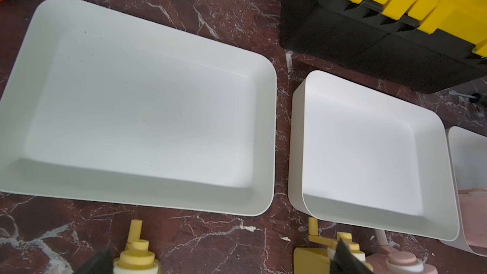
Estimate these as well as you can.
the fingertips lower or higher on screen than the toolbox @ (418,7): Lower
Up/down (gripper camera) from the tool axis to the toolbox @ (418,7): Up
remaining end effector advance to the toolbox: 21.0 cm
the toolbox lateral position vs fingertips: 21.3 cm right
